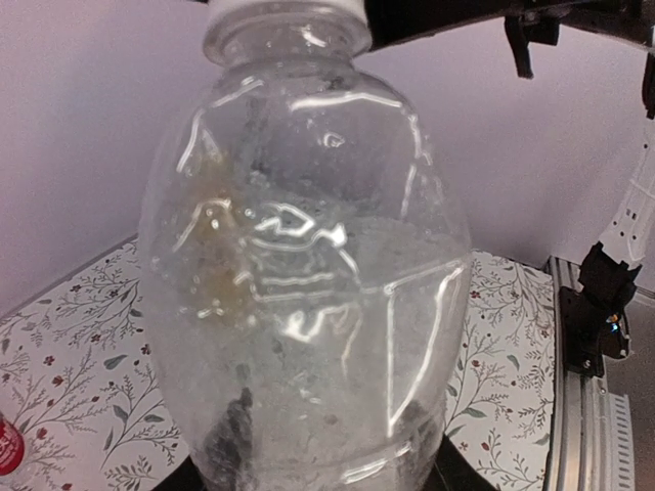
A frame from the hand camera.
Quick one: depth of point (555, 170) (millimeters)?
Approximately 551 mm.
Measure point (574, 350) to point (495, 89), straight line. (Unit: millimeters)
Approximately 452 mm.
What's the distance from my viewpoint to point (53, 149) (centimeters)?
Approximately 40.9 cm.
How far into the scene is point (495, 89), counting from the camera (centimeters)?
Approximately 53.2 cm.
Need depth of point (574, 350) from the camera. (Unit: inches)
Approximately 15.6 in.
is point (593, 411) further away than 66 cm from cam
No.
